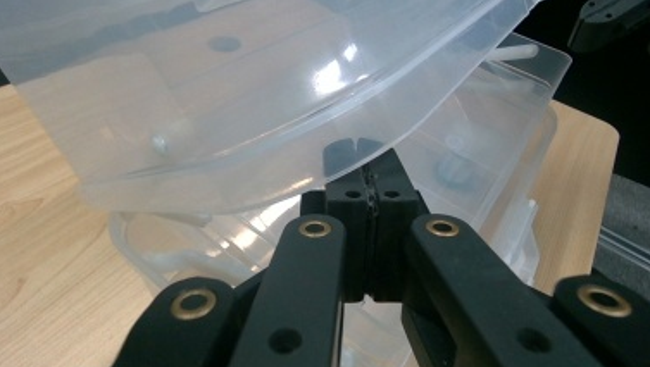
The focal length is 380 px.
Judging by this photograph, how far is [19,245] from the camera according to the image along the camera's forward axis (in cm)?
29.0

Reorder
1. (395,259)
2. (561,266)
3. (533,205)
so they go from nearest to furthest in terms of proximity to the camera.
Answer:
(395,259), (533,205), (561,266)

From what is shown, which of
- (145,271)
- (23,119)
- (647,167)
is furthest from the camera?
(647,167)

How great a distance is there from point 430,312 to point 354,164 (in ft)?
0.141

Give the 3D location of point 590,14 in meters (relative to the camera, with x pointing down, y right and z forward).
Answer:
(-0.094, 0.147, 0.202)

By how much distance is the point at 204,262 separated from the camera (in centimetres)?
29.5

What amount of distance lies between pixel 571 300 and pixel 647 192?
5.910 ft

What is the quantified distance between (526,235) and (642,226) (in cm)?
143.8

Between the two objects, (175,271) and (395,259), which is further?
(175,271)

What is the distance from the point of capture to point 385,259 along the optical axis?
0.286 ft

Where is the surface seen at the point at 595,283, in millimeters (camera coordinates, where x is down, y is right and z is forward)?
(16, 44, 60)

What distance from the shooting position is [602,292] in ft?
0.193

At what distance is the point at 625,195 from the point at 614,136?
1.156 metres

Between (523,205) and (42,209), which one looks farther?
(42,209)

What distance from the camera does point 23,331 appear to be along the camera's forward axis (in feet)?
0.822

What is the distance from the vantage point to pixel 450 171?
39.5 cm

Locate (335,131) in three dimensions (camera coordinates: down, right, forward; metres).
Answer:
(-0.014, 0.003, 0.101)

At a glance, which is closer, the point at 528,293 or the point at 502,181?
the point at 528,293

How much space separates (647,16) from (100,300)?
1.277ft

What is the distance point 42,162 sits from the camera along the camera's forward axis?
0.348 meters

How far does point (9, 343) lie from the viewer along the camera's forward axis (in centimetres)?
24.5

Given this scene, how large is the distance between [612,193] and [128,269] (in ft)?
5.399

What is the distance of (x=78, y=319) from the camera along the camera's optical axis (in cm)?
25.9
